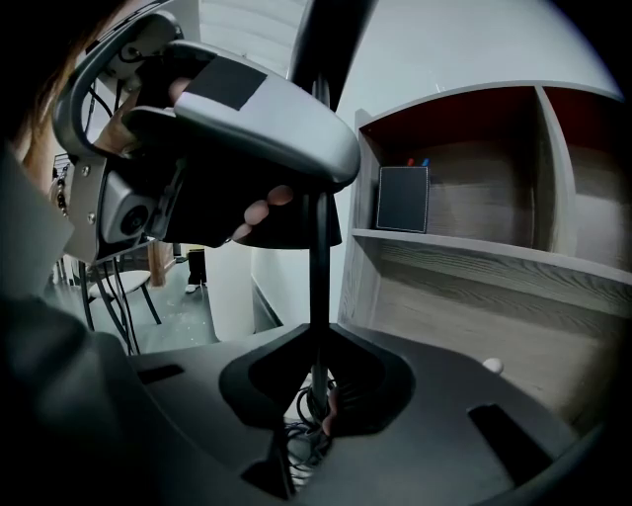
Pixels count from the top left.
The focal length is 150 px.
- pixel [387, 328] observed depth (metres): 0.340
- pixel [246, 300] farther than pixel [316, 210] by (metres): 0.753
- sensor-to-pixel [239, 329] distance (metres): 0.811
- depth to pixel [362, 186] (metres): 0.265
